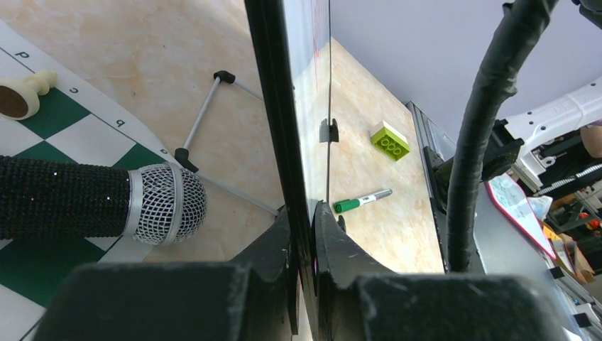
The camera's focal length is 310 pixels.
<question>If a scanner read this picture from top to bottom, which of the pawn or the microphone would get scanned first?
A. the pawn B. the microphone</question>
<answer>A. the pawn</answer>
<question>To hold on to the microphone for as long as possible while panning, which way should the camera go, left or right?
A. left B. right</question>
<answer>A. left</answer>
